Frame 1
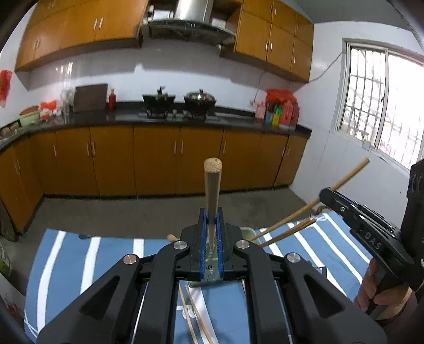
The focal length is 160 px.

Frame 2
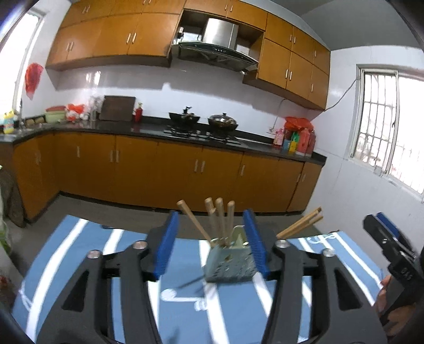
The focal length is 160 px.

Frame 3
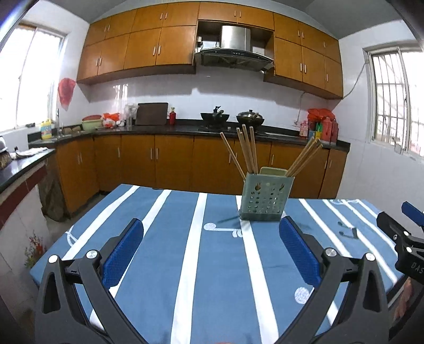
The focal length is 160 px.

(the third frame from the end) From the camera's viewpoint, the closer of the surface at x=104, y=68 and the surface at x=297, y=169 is the surface at x=104, y=68.
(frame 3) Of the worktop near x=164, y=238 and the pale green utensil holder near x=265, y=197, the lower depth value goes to the worktop.
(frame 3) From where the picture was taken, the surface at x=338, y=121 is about 1.7 m away.
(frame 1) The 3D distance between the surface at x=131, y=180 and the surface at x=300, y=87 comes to 2.3 m.
